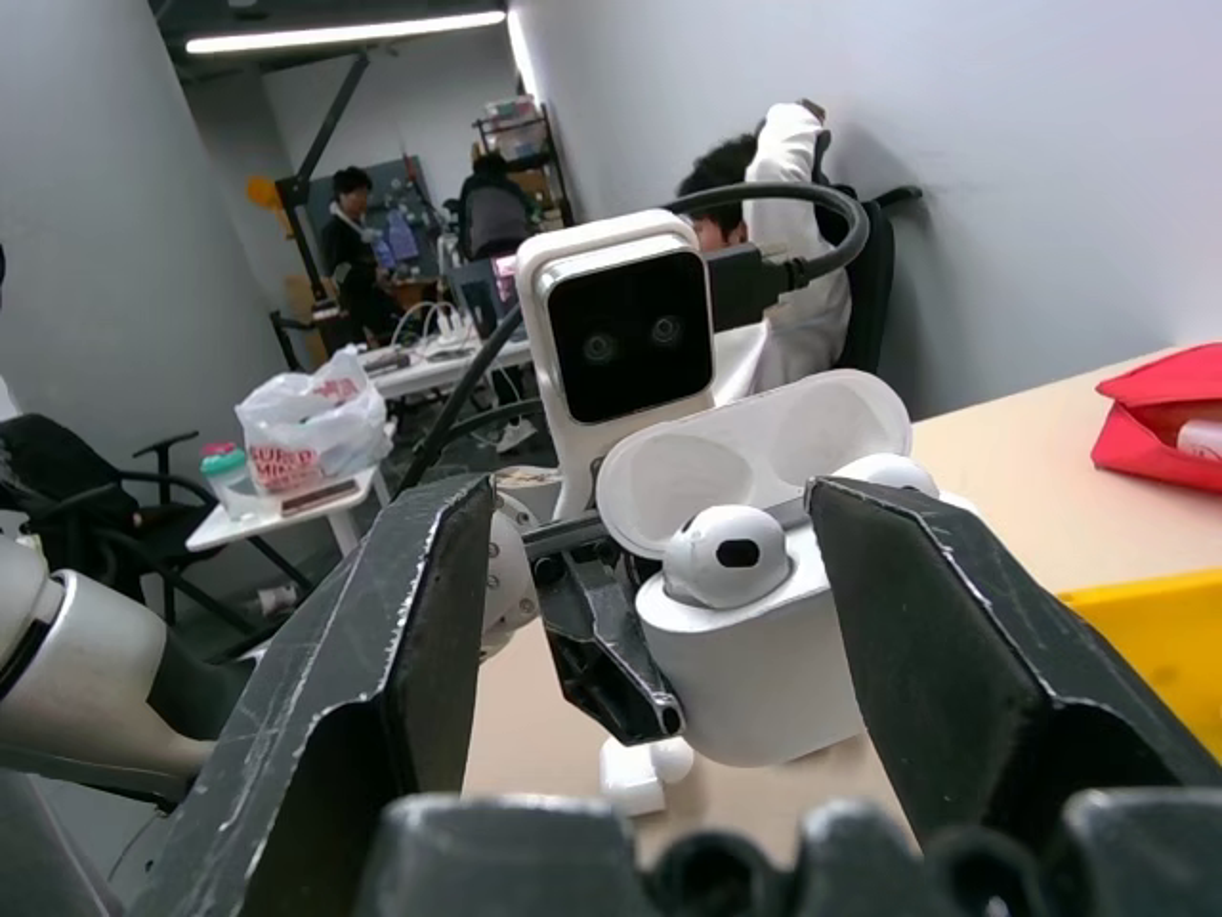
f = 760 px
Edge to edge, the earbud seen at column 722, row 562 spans 22 mm.
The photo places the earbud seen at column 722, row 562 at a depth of 126 mm.
